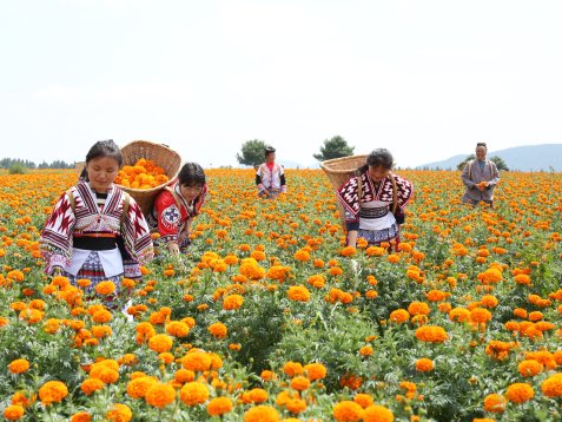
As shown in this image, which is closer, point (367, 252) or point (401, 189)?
point (367, 252)

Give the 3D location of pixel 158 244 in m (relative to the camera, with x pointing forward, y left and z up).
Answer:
(5.41, 1.13, -0.31)

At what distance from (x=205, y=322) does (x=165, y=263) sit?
1.18m

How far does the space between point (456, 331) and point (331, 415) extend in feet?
3.86

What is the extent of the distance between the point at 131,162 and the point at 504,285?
4292 mm

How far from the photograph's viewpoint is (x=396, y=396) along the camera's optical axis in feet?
8.17

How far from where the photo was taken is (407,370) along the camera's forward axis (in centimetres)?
294

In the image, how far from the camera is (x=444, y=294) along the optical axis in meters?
3.60

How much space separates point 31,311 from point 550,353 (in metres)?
2.57

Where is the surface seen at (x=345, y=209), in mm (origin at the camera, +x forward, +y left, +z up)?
(5415, -607, 17)

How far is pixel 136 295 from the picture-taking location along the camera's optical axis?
4191mm

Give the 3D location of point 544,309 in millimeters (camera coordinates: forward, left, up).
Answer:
(4684, -2162, -806)

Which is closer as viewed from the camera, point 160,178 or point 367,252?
point 367,252

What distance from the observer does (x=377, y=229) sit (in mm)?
5536

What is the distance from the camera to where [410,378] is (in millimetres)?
2850

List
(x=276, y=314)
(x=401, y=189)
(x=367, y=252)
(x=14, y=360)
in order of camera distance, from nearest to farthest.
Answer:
(x=14, y=360), (x=276, y=314), (x=367, y=252), (x=401, y=189)

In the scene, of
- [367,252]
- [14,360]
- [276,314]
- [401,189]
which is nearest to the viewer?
[14,360]

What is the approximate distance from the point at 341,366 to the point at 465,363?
0.63 metres

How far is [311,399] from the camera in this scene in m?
2.29

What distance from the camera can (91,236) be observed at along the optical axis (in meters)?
4.03

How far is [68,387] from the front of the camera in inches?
108

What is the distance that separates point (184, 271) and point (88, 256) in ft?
2.45

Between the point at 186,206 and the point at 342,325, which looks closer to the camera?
the point at 342,325
